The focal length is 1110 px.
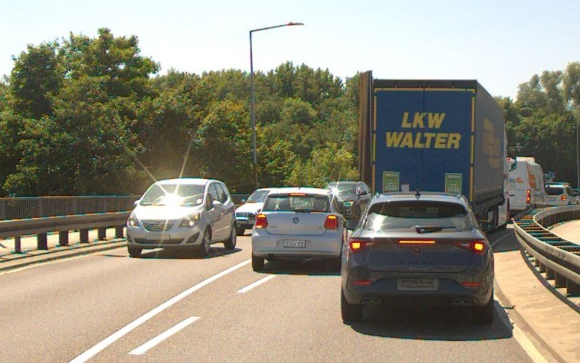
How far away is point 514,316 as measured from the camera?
520 inches

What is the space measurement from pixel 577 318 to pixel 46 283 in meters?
8.81

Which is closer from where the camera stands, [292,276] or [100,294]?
[100,294]

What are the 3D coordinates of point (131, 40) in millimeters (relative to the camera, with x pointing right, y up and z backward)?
(-7901, 6734, -55622)

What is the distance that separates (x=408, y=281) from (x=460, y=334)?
0.82 meters

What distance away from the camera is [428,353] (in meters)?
10.6

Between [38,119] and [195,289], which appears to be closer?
[195,289]

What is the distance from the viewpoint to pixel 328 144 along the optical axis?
6541cm

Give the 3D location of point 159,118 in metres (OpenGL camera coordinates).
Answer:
(-6.03, 2.77, -51.34)

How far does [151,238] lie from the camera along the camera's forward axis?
23.1m

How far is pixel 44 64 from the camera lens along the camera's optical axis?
5337cm

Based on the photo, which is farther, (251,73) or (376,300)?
(251,73)

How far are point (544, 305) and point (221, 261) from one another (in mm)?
9663

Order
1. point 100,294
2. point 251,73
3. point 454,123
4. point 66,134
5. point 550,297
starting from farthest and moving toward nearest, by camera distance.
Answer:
point 251,73 → point 66,134 → point 454,123 → point 100,294 → point 550,297

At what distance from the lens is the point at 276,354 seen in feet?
34.1

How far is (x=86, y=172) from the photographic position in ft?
161

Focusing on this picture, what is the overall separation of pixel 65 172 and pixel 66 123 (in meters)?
2.87

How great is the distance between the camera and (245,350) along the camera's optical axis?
34.5 ft

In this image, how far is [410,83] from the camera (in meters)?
27.3

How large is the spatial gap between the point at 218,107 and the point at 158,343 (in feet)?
138

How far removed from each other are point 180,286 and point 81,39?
3927cm

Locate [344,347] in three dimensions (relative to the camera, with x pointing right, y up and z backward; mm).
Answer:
(531, -1533, -10736)

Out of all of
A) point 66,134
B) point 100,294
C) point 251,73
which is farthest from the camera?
point 251,73
